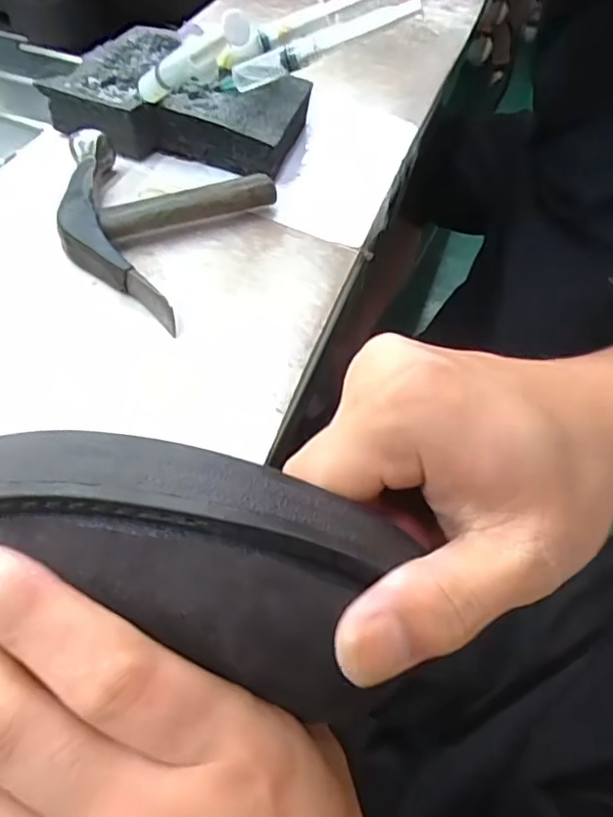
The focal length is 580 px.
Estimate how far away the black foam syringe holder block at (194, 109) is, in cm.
42.6
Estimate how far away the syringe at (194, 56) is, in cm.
34.1
